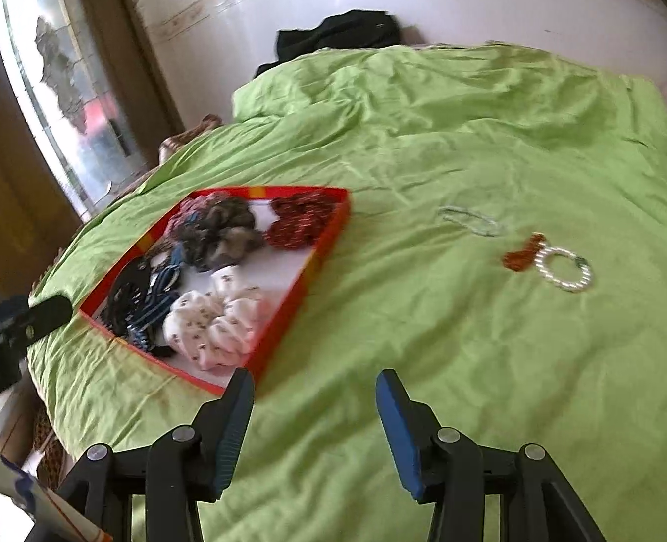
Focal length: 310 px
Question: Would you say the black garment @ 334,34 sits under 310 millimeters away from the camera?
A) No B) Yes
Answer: A) No

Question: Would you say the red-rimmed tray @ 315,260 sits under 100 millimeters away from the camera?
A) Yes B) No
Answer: B) No

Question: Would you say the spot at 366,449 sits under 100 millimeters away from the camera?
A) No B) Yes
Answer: A) No

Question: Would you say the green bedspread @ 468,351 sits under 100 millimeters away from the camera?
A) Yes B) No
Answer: B) No

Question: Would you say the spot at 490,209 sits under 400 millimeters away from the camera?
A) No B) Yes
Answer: B) Yes

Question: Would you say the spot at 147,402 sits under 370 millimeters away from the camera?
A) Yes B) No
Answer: A) Yes

